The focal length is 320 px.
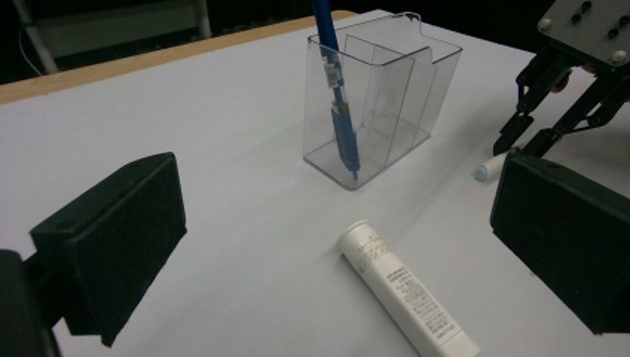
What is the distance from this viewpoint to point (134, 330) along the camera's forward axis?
0.17 metres

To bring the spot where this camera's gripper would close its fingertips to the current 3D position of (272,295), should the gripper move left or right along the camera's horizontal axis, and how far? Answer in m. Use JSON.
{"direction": "left", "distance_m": 0.029}

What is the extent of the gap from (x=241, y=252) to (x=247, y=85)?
236 mm

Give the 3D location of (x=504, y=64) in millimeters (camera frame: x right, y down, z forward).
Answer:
(283, -170, 479)

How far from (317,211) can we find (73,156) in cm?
21.1

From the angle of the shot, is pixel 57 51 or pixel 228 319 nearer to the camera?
pixel 228 319

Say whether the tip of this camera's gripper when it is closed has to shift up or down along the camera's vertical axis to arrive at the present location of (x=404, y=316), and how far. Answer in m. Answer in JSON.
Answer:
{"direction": "down", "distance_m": 0.075}

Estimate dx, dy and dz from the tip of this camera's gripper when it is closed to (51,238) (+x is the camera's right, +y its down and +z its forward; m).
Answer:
(-0.047, 0.014, -0.056)

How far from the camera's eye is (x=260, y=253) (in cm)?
20.8

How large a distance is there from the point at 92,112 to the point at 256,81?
0.574 feet

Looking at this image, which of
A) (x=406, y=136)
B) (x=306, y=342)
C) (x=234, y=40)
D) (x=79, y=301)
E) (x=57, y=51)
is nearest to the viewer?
(x=79, y=301)

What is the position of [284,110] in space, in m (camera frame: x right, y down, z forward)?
(-0.032, -0.072, 0.343)

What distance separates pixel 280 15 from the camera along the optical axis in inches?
105.40

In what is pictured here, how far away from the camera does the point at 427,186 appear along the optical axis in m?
0.27

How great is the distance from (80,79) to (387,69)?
40.5 cm

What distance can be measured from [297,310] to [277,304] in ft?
0.04

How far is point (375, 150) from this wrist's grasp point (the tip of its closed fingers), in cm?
14.4

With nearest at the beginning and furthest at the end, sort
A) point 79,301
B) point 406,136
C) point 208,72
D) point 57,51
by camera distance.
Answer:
point 79,301, point 406,136, point 208,72, point 57,51

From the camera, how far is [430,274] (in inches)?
8.05

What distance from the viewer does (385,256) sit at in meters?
0.18

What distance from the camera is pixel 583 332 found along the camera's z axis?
0.596 ft

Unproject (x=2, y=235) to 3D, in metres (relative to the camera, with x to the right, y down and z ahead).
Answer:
(-0.202, 0.037, 0.207)

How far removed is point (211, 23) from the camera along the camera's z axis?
2.28 m

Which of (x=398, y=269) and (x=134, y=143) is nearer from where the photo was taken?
(x=398, y=269)

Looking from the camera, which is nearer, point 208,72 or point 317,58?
point 317,58

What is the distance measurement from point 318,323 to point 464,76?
1.303 feet

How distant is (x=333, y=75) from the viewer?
0.21 meters
